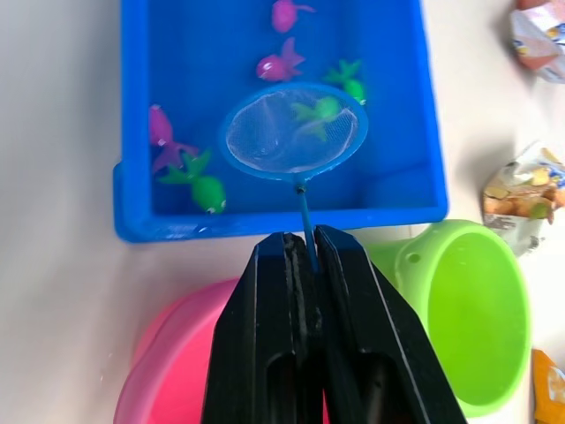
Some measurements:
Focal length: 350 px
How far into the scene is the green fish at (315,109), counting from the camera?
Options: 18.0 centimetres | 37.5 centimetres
18.0 centimetres
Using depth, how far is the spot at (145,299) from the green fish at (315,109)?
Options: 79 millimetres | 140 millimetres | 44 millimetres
140 millimetres
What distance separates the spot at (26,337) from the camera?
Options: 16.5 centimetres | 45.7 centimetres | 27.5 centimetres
16.5 centimetres
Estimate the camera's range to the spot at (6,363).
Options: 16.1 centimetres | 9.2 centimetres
16.1 centimetres
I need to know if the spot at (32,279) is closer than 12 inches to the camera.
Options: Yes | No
Yes
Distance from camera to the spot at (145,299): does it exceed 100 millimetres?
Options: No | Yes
Yes
